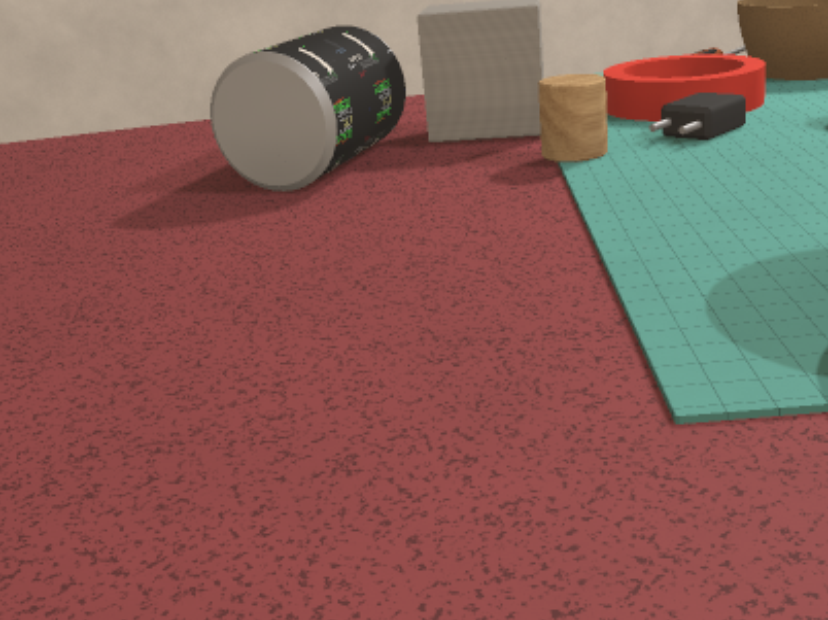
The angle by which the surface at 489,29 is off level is 90°.
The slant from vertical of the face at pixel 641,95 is 0°.
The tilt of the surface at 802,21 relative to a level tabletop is 83°.
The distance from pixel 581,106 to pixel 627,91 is 4.2 inches.
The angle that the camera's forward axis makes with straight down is 69°.
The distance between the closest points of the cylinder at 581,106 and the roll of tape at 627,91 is 2.8 inches.
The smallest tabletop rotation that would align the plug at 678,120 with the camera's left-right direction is 45°.
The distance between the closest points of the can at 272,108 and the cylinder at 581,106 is 3.6 inches.
